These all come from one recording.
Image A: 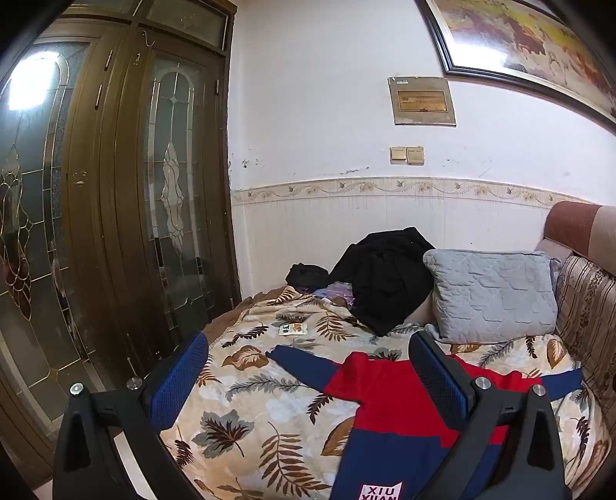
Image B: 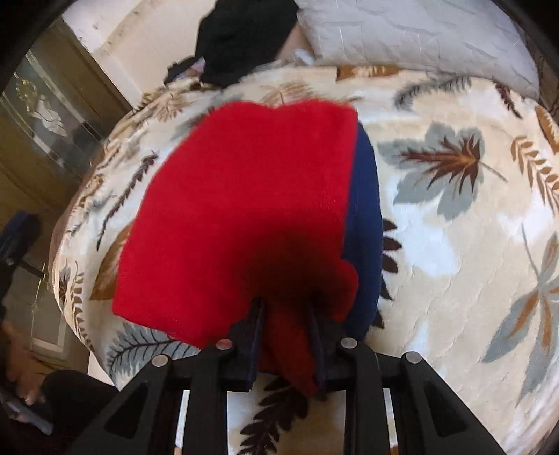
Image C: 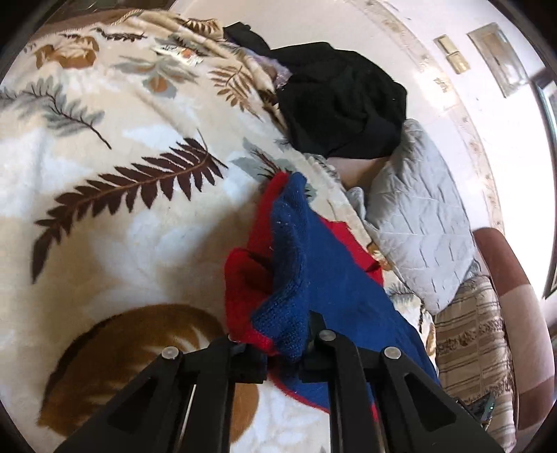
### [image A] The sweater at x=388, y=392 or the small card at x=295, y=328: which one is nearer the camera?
sweater

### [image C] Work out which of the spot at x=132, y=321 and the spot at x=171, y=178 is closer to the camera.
spot at x=132, y=321

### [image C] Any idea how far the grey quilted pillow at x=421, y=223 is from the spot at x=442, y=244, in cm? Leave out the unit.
14.4

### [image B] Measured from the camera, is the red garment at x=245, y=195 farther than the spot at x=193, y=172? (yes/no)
no

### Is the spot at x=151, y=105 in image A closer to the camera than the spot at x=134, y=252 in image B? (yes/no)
no

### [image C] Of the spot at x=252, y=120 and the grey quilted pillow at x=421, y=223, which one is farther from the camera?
grey quilted pillow at x=421, y=223

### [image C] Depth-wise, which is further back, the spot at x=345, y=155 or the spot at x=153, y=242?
spot at x=345, y=155

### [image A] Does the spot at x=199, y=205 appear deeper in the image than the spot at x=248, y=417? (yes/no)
yes

